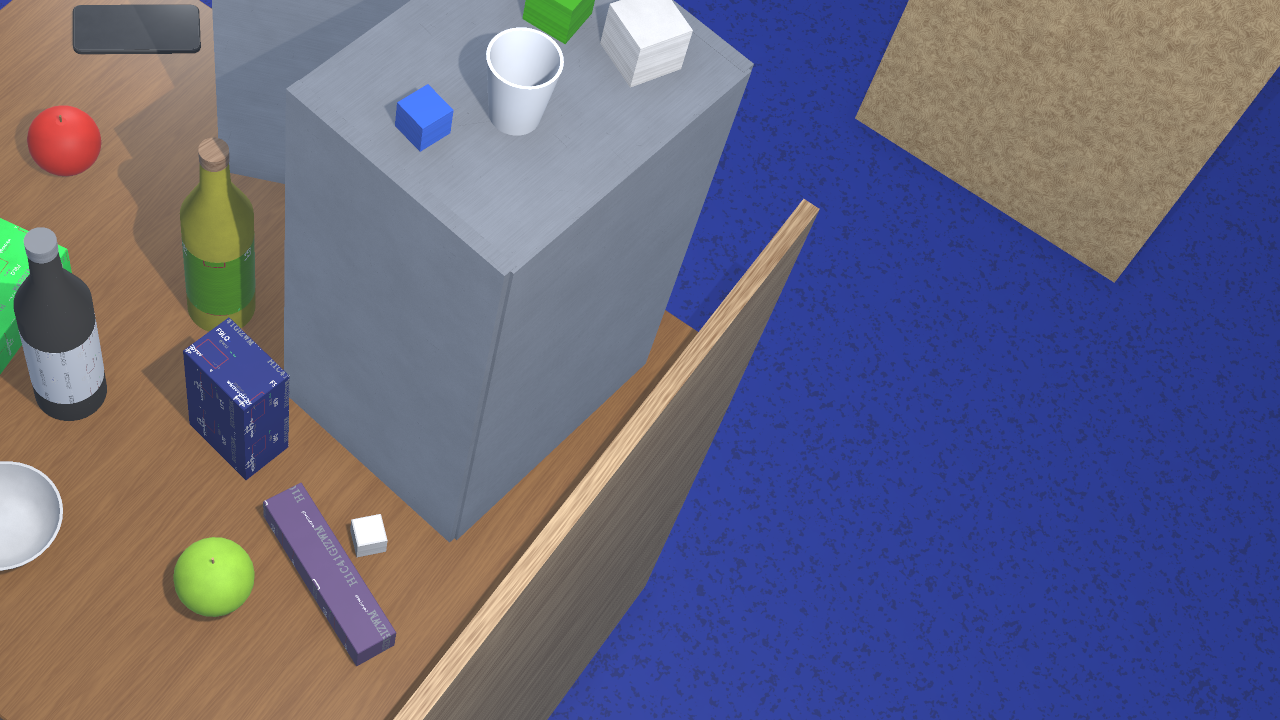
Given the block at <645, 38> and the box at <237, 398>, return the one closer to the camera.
block
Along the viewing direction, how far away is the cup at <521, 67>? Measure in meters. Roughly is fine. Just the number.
1.6
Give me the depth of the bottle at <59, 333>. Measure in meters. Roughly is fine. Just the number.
1.8
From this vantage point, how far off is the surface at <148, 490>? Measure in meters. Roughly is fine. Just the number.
1.9
